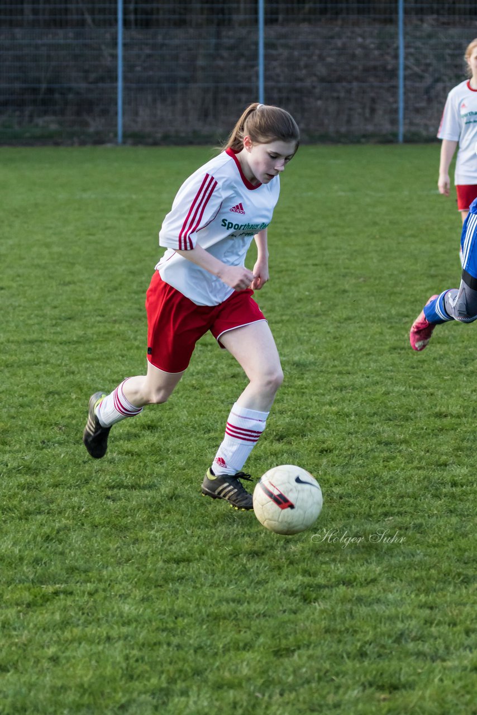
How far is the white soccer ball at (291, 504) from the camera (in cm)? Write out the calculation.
Opposite edges: (252, 499), (322, 499)
Actual size ≈ 27.0 cm
Apparent size = 322 - 252 = 70 px
Focal length ≈ 1880 px
Depth = focal length × actual size / apparent size = 1880 × 27.0 / 70 = 725.1 cm
